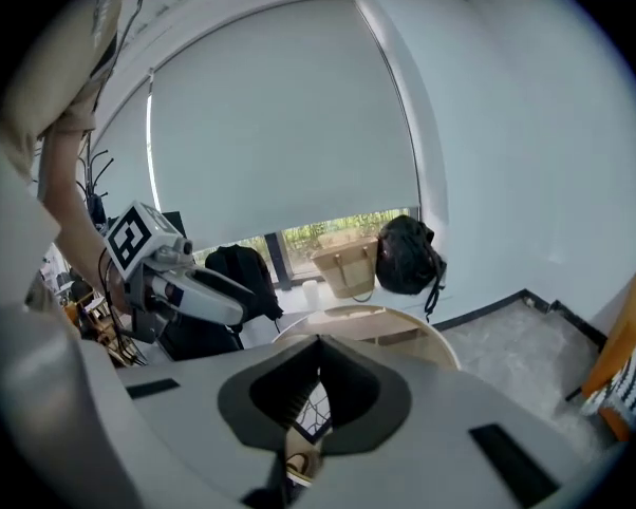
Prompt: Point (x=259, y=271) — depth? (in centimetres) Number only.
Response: 70.3

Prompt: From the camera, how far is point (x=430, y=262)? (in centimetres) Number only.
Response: 55.9

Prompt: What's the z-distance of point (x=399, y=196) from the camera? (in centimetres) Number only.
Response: 77.6

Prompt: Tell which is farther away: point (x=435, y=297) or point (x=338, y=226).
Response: point (x=338, y=226)

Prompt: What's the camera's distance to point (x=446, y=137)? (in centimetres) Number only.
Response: 47.4

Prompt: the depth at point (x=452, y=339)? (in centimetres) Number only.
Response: 72.2

